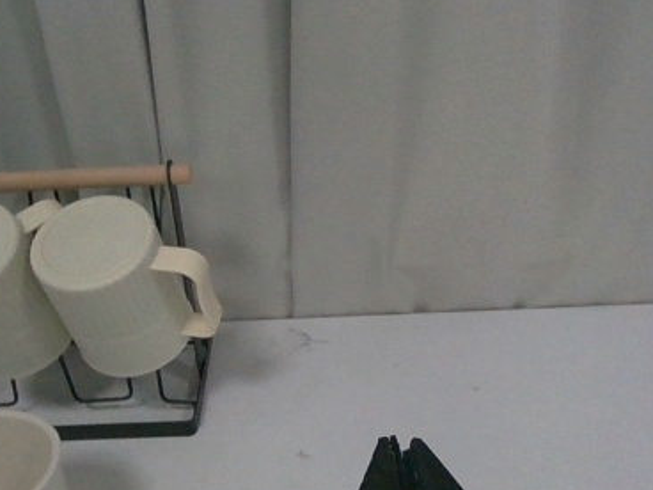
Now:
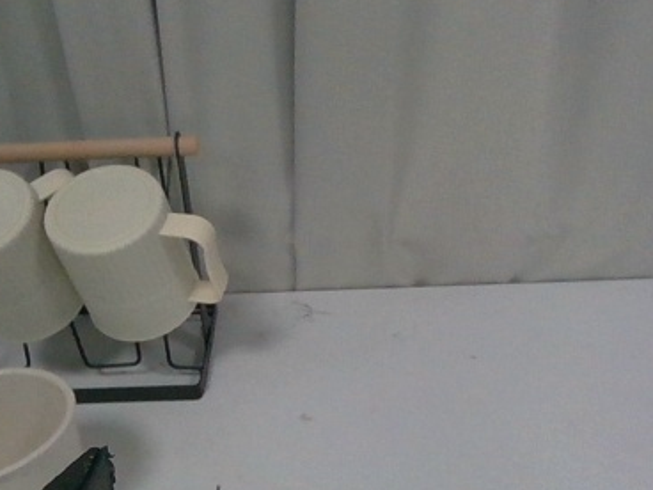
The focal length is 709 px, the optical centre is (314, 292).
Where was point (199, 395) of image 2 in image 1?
[193, 430]
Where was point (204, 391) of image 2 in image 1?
[198, 426]
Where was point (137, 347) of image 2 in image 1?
[128, 381]
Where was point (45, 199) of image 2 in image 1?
[32, 231]
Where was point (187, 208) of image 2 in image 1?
[180, 238]
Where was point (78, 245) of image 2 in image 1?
[65, 281]
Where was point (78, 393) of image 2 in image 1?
[66, 431]
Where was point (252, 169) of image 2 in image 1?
[248, 195]
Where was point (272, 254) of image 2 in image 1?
[268, 281]
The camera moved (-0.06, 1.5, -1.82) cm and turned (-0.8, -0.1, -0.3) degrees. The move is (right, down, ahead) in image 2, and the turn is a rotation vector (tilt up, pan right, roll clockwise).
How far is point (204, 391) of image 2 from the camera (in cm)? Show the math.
In image 1: (198, 426)
Lens distortion: small
Corrected for the turn = (198, 426) rotated by (0.8, 0.1, 0.3) degrees = (199, 415)
Disparity in y = 415 − 391 = 24 px
Pixels from centre = 415 − 292 = 123 px
Depth = (focal length × move down − pixels from centre × move ahead) ÷ disparity = (709 × 1.5 − 123 × (-1.82)) ÷ 24 = (1063.5 − (-223.86)) ÷ 24 = 1287.36 ÷ 24 = 53.6 cm
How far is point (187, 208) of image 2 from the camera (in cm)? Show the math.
In image 1: (180, 238)
Lens distortion: small
Corrected for the turn = (180, 238) rotated by (0.8, 0.1, 0.3) degrees = (181, 227)
Disparity in y = 227 − 208 = 19 px
Pixels from centre = 227 − 292 = -65 px
Depth = (focal length × move down − pixels from centre × move ahead) ÷ disparity = (709 × 1.5 − (-65) × (-1.82)) ÷ 19 = (1063.5 − 118.3) ÷ 19 = 945.2 ÷ 19 = 49.7 cm
